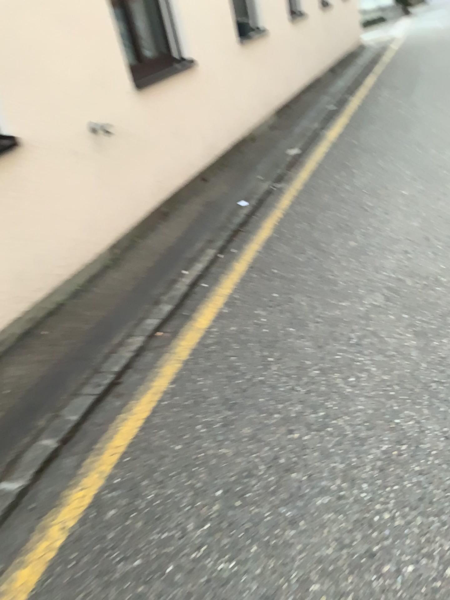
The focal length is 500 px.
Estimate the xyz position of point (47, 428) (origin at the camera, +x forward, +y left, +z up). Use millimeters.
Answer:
(2107, 743, -569)

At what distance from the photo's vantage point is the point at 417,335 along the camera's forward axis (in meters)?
2.15

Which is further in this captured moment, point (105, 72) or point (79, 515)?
point (105, 72)

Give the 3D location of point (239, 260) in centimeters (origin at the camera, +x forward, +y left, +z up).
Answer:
(334, -10, 22)

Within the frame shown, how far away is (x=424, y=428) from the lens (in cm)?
167

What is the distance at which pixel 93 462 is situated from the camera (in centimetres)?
192

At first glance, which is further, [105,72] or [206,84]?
[206,84]

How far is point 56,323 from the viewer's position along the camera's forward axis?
2.86 metres

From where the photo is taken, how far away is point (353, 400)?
1.89 metres

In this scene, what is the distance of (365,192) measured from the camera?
389 centimetres

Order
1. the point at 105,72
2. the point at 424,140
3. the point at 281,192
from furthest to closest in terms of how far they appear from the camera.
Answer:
1. the point at 424,140
2. the point at 281,192
3. the point at 105,72

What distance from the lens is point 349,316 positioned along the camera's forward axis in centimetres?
241

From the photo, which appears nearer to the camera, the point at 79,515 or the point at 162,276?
the point at 79,515

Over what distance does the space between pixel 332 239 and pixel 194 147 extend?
207 centimetres

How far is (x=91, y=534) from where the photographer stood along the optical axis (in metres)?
1.63

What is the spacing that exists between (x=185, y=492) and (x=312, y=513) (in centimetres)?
44

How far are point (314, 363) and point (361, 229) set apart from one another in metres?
1.43

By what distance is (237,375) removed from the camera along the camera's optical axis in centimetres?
221

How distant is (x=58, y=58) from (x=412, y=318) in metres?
2.54

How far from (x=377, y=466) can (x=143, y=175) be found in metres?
2.97

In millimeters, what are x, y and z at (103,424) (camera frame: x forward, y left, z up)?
(2109, 508, -550)

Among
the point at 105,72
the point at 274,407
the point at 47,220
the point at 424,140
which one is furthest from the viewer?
the point at 424,140

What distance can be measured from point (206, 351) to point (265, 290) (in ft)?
2.00
